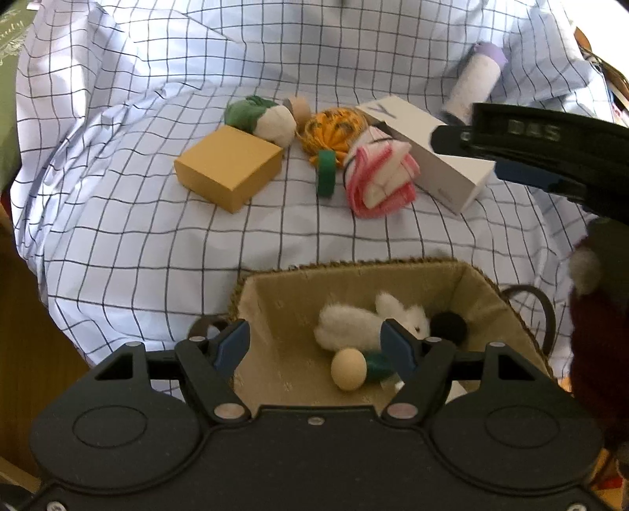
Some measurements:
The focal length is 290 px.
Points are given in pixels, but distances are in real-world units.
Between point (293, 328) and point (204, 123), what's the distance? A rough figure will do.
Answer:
Just about 307mm.
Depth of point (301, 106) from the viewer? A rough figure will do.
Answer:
Roughly 338mm from the viewpoint.
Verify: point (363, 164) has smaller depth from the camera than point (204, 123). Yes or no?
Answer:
Yes
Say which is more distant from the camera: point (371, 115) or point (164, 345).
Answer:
That's point (371, 115).
